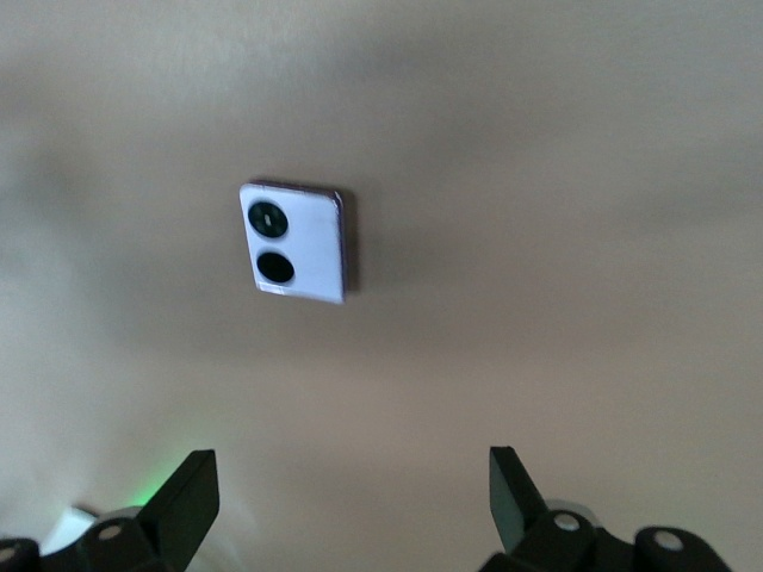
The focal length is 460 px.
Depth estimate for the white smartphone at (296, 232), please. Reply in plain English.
It's 32.6 cm away.
